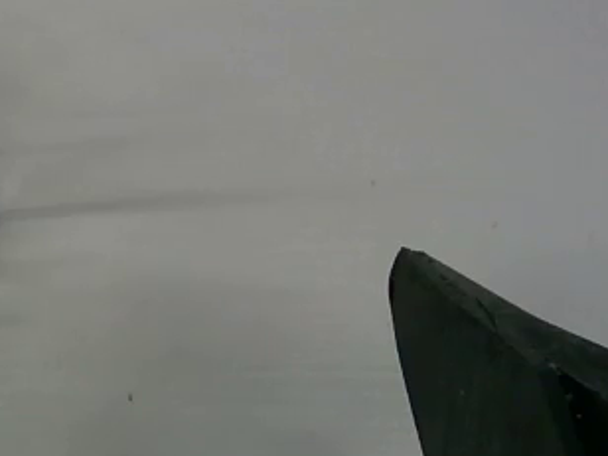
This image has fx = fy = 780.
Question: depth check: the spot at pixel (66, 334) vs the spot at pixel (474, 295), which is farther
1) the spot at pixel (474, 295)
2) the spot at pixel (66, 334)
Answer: 2

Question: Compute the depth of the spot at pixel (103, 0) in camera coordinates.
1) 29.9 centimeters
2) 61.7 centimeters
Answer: 1

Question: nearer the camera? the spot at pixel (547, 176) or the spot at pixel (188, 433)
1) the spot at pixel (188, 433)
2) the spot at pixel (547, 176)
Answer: 1

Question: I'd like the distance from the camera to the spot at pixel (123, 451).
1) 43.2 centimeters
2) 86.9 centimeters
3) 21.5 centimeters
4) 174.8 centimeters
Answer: 3

